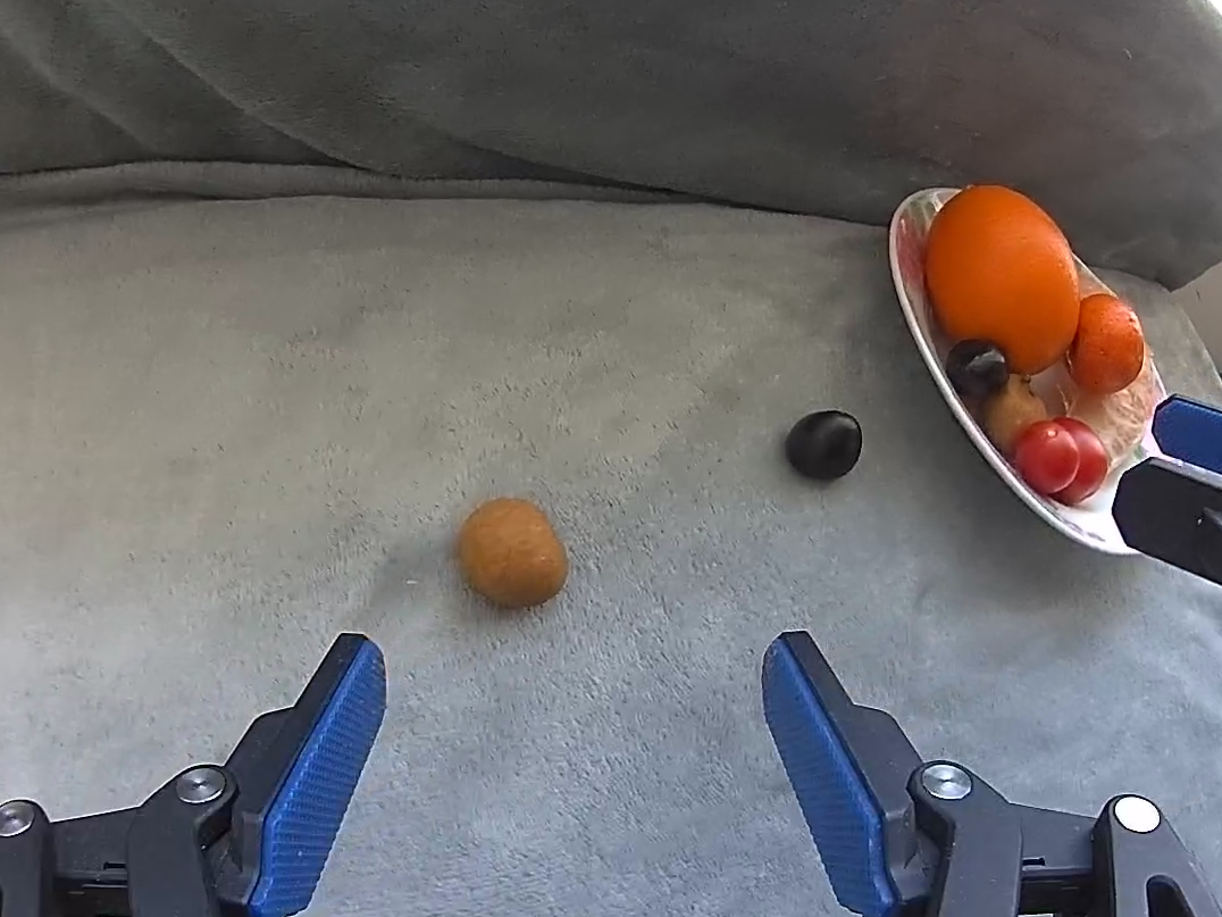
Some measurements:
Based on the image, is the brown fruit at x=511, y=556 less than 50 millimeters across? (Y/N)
Y
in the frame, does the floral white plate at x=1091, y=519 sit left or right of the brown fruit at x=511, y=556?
right
